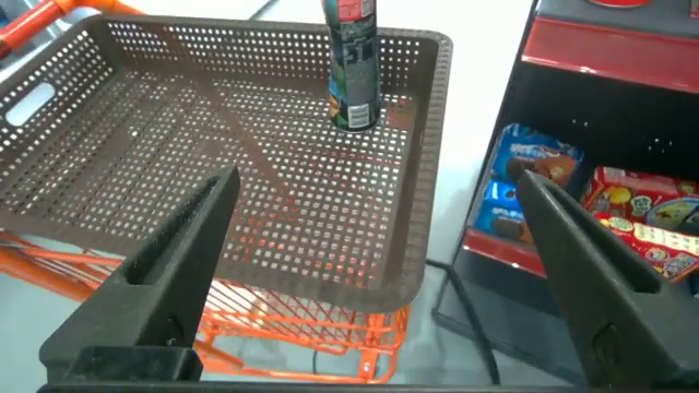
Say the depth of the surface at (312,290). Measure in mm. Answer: 279 millimetres
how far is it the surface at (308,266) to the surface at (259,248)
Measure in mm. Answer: 59 millimetres
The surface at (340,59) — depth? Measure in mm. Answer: 372 millimetres
